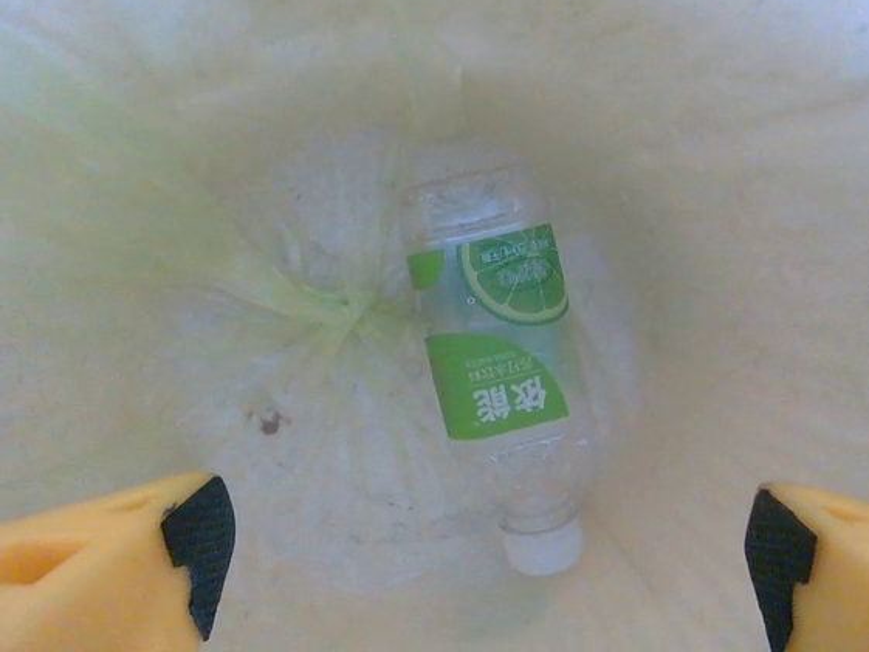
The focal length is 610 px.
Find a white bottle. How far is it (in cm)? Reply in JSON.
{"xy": [487, 276], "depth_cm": 21.8}
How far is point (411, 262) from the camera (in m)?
0.231
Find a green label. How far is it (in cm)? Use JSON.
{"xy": [498, 389], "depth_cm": 22.1}
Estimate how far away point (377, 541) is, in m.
0.281
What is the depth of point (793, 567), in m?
0.081
